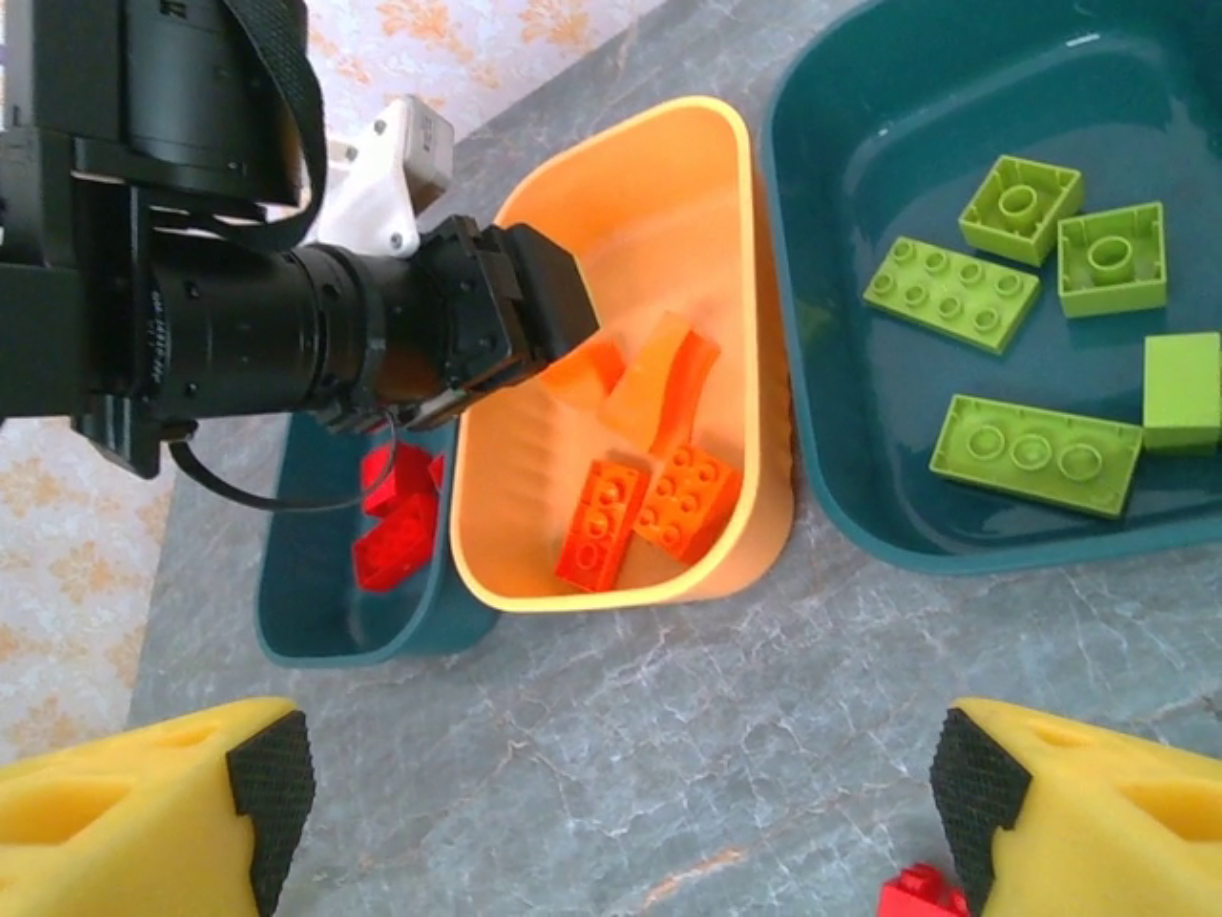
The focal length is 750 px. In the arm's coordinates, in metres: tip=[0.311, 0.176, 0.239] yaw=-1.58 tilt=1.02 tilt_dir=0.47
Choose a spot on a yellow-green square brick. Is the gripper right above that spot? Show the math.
Yellow-green square brick: at (1180, 400)
Where the gripper would land: (1004, 755)
Gap right in the picture ≈ 0.077 m
Gap up in the picture ≈ 0.101 m
Picture right, in the arm's axes = (cos(yaw), sin(yaw)) = (cos(-1.58), sin(-1.58)) = (-0.009, -1.000)
Picture up, in the arm's axes = (-sin(yaw), cos(yaw)) = (1.000, -0.009)
Move = gap right * picture right + gap up * picture up = 0.077 * (-0.009, -1.000) + 0.101 * (1.000, -0.009) = (0.100, -0.078) m
Goal = tip + move = (0.311, 0.176) + (0.100, -0.078) = (0.411, 0.098) m
Distance to move = sqrt(0.100^2 + (-0.078)^2) = 0.127 m
Lined up (within 0.02 m)? 0.127 >= 0.02, so no
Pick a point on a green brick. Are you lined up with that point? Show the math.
Green brick: at (974, 300)
Where the gripper would land: (1004, 755)
Gap right in the picture ≈ 0.023 m (as if seen from straight overhead; perspective puts the point's pixel left of the landing spot)
Gap up in the picture ≈ 0.170 m
Picture right, in the arm's axes = (cos(yaw), sin(yaw)) = (cos(-1.58), sin(-1.58)) = (-0.009, -1.000)
Picture up, in the arm's axes = (-sin(yaw), cos(yaw)) = (1.000, -0.009)
Move = gap right * picture right + gap up * picture up = 0.023 * (-0.009, -1.000) + 0.170 * (1.000, -0.009) = (0.170, -0.025) m
Goal = tip + move = (0.311, 0.176) + (0.170, -0.025) = (0.481, 0.151) m
Distance to move = sqrt(0.170^2 + (-0.025)^2) = 0.172 m
Lined up (within 0.02 m)? 0.172 >= 0.02, so no
